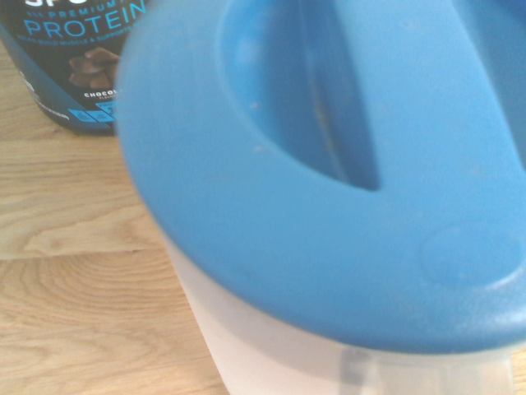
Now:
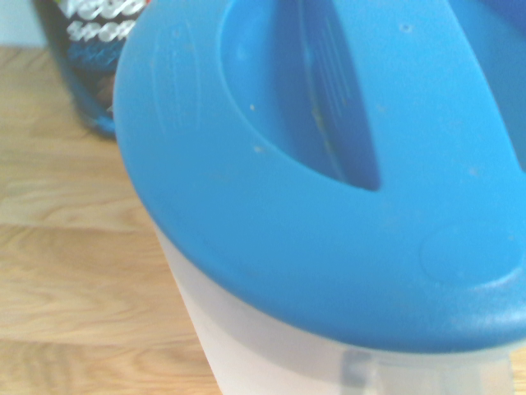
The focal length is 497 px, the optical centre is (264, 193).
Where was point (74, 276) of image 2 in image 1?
[72, 319]
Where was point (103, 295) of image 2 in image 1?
[113, 339]
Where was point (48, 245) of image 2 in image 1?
[33, 282]
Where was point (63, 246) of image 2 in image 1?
[52, 281]
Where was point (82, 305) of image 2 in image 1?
[89, 356]
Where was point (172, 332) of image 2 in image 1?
[206, 375]
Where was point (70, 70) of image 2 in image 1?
[23, 55]
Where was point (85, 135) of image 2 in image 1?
[55, 132]
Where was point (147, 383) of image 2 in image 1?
out of view
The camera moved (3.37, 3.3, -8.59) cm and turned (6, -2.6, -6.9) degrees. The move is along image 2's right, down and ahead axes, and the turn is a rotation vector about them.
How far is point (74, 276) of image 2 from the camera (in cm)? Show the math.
In image 1: (72, 319)
Lens distortion: small
With the camera's turn undone = (72, 319) rotated by (-6, 2.6, 6.9) degrees = (75, 350)
Disparity in y = 350 - 276 = 74 px
Pixels from centre = 350 - 193 = 157 px
Depth = (focal length × move down - pixels from centre × move ahead) / disparity = (497 × 3.3 - 157 × (-8.59)) / 74 = (1640.1 - (-1348.63)) / 74 = 2988.73 / 74 = 40.4 cm
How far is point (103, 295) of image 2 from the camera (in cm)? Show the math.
In image 1: (113, 339)
Lens distortion: small
With the camera's turn undone = (113, 339) rotated by (-6, 2.6, 6.9) degrees = (113, 376)
Disparity in y = 376 - 295 = 81 px
Pixels from centre = 376 - 193 = 183 px
Depth = (focal length × move down - pixels from centre × move ahead) / disparity = (497 × 3.3 - 183 × (-8.59)) / 81 = (1640.1 - (-1571.97)) / 81 = 3212.07 / 81 = 39.7 cm
